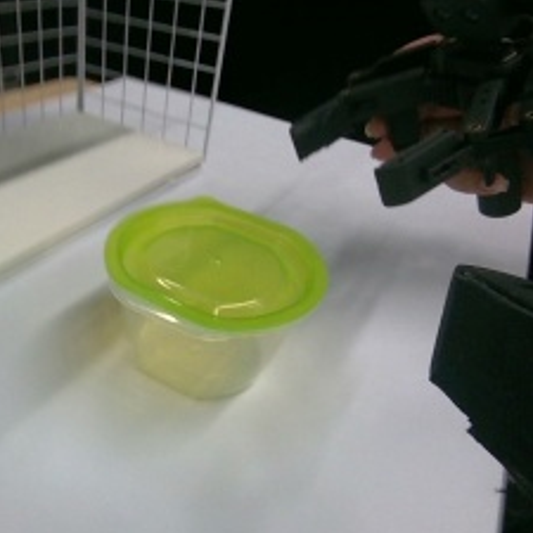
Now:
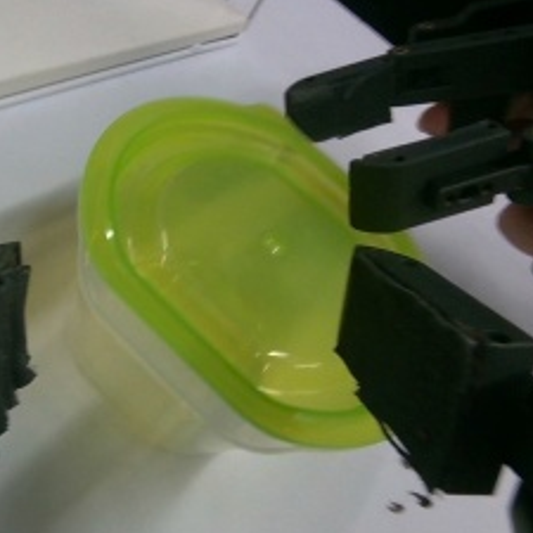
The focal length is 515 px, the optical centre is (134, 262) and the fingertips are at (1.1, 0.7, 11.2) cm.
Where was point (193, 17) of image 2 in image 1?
[166, 163]
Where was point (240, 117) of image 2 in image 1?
[187, 205]
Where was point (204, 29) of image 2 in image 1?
[175, 167]
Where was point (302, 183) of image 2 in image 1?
[229, 223]
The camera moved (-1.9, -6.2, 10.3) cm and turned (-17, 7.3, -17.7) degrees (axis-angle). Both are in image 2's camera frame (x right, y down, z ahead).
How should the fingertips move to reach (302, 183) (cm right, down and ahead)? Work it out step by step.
In image 1: (229, 223)
Lens distortion: small
Corrected for the turn = (229, 223) rotated by (17, -7.3, 17.7) degrees = (199, 88)
Disparity in x = 199 - 302 = -103 px
Pixels from centre = 199 - 134 = 65 px
Depth = (focal length * move right - pixels from centre * move ahead) / disparity = (515 * (-1.9) - 65 * 10.3) / (-103) = (-978.5 - 669.5) / (-103) = -1648 / (-103) = 16.0 cm
Right of the camera = (x - centre x) * depth / focal length = (302 - 134) * 16.0 / 515 = 5.2 cm
Down from the camera = (y - centre y) * depth / focal length = (183 - 262) * 16.0 / 515 = -2.5 cm
Offset = (right, down, depth) - fingertips = (5.2, -2.5, 16.0) - (1.1, 0.7, 11.2) = (4.1, -3.2, 4.8) cm
Between the fingers? no
